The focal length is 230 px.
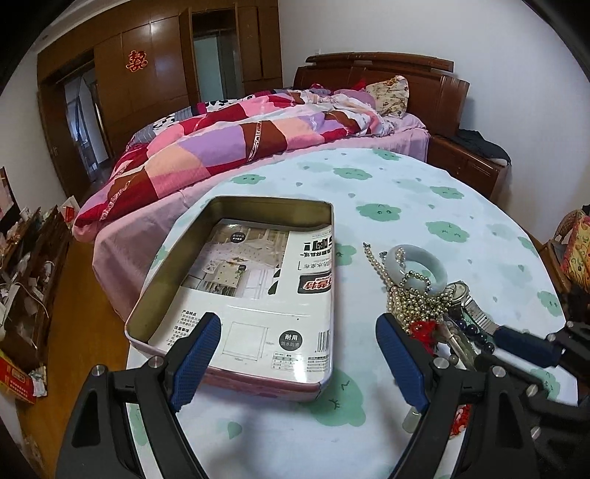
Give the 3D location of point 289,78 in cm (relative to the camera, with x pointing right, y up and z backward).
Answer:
(-12.0, 259.5, -261.8)

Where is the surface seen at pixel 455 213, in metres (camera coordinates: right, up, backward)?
(0.256, 0.066, -0.299)

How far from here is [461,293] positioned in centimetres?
17.7

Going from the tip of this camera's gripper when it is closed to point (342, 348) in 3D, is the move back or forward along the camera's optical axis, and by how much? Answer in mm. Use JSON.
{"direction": "forward", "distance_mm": 44}

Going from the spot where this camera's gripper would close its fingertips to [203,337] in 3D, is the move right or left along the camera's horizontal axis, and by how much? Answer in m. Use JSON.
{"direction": "left", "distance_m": 0.042}

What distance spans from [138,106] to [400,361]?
3.342 m

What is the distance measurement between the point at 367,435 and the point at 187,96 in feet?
11.218

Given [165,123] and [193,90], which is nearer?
[165,123]

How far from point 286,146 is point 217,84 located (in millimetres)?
3333

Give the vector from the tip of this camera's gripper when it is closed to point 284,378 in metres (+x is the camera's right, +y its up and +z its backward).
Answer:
(-0.010, -0.059, -0.021)

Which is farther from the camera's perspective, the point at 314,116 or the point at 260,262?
the point at 314,116

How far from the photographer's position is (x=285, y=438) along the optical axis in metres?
0.117

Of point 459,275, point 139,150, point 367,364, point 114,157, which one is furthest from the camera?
point 114,157

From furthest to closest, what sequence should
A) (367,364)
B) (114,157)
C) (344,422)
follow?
(114,157) → (367,364) → (344,422)

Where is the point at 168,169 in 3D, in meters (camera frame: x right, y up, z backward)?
(-0.458, 0.302, -0.674)

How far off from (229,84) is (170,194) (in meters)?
3.204

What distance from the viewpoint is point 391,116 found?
1221 mm

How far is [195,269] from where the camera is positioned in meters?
0.231

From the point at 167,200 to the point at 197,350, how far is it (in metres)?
0.745

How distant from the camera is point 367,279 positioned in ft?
0.740

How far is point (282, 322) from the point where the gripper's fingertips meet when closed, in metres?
0.065

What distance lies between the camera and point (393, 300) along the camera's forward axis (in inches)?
7.61

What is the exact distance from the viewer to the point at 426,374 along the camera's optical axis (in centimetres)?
6.4

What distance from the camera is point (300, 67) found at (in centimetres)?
211.0

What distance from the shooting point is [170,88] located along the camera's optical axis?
199.5 cm

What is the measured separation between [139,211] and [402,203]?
77.6 cm
